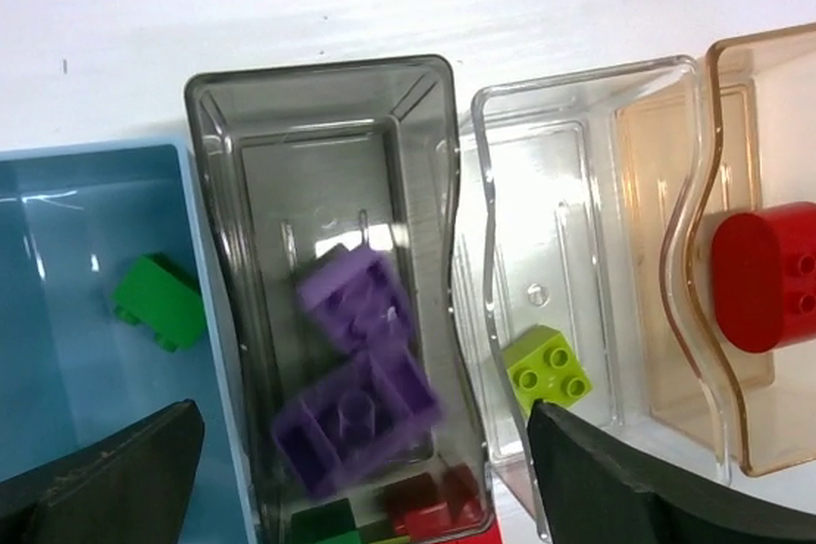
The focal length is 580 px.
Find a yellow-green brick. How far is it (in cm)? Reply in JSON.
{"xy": [549, 368], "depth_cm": 24.4}
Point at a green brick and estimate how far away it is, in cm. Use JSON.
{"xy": [159, 300], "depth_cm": 19.9}
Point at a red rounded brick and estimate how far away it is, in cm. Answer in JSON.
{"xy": [778, 274], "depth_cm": 23.8}
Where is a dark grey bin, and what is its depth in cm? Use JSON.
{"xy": [225, 255], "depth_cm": 19.1}
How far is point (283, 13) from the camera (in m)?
0.223
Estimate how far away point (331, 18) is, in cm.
22.7
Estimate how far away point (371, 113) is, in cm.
21.9
